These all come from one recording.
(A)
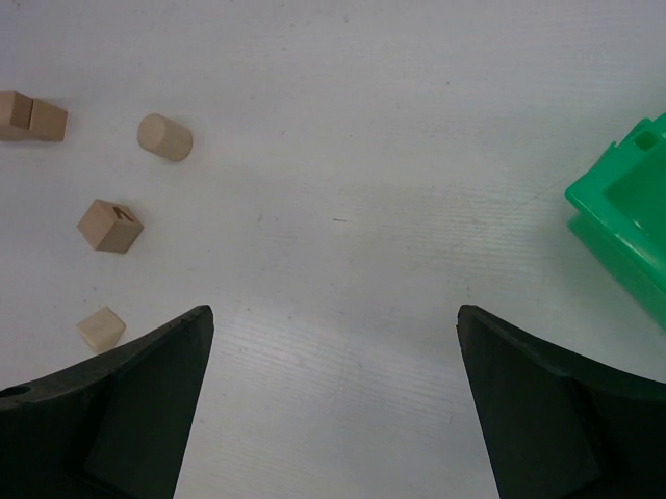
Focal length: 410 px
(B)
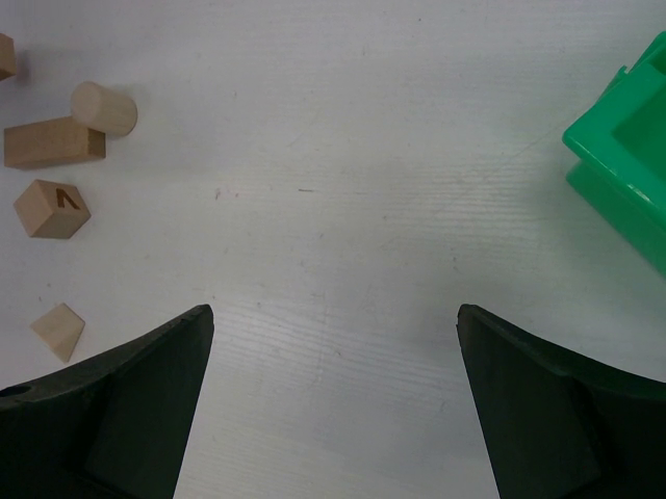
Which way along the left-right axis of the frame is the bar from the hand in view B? left
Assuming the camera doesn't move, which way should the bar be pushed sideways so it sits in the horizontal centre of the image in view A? right
